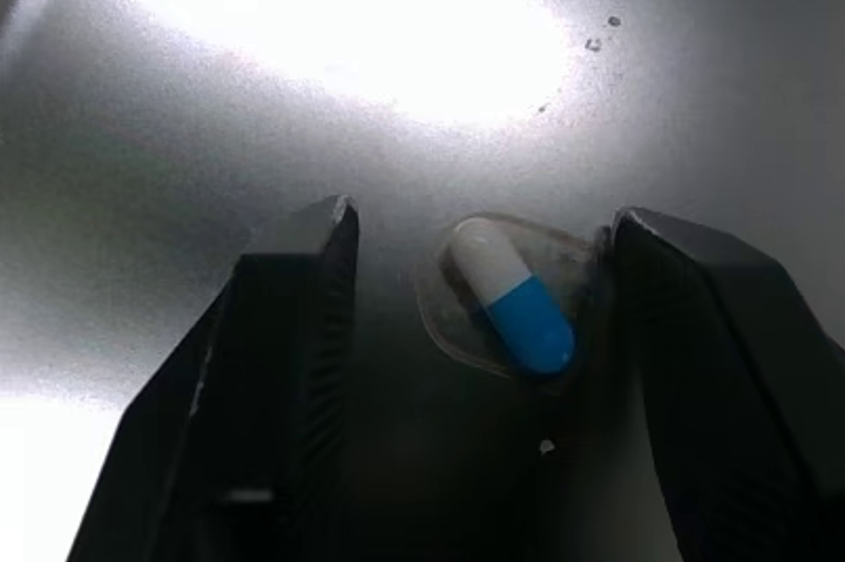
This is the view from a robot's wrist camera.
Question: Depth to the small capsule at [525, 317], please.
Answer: about 9.9 centimeters

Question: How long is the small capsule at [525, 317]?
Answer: about 2.1 centimeters

